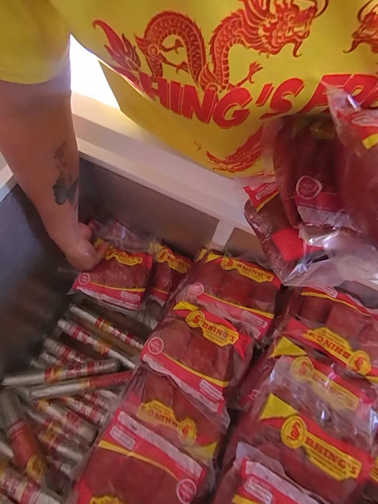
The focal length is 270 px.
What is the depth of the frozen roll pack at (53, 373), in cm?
57.7
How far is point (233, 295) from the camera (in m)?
0.378
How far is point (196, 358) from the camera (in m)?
0.338
